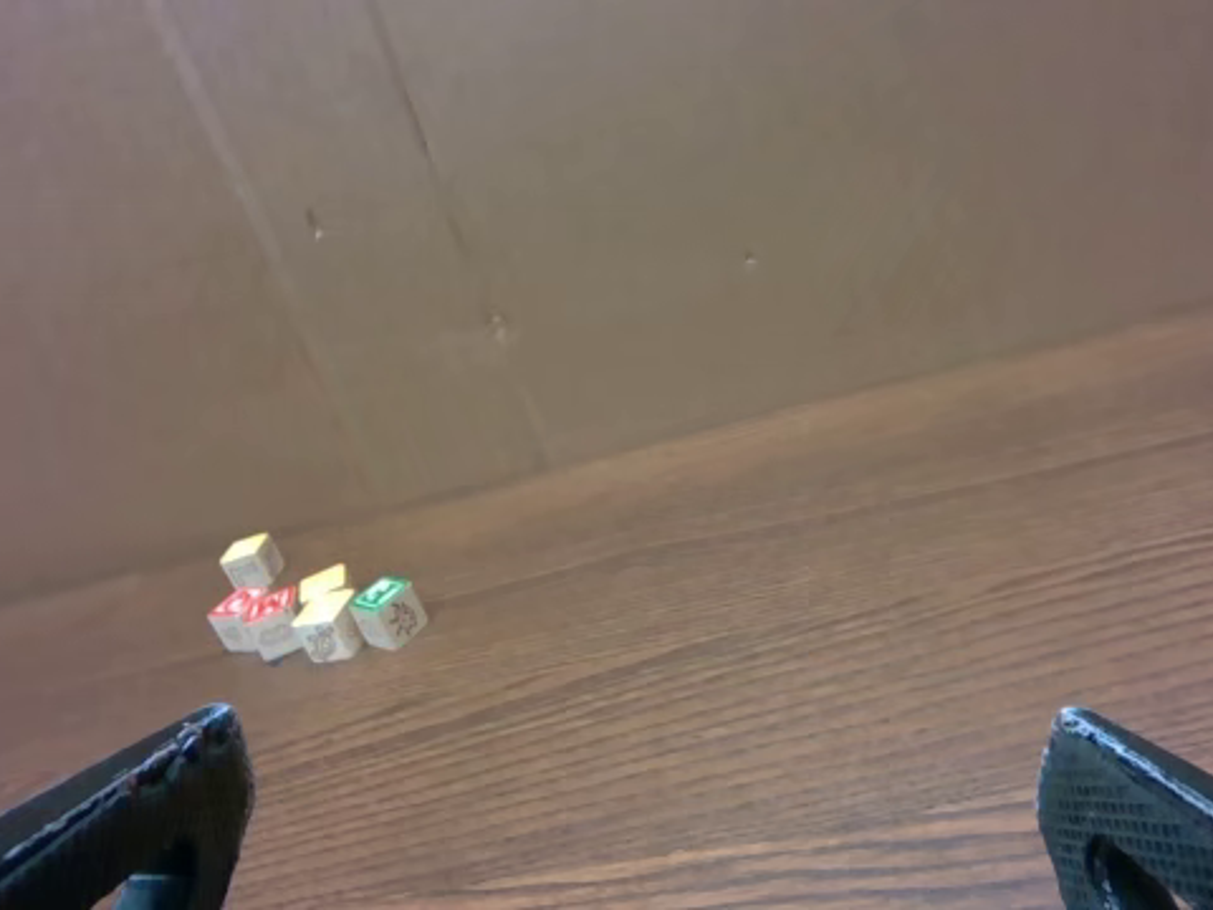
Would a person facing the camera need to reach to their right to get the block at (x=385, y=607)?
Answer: yes
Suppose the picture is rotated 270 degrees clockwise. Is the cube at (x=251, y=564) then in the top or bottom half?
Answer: bottom
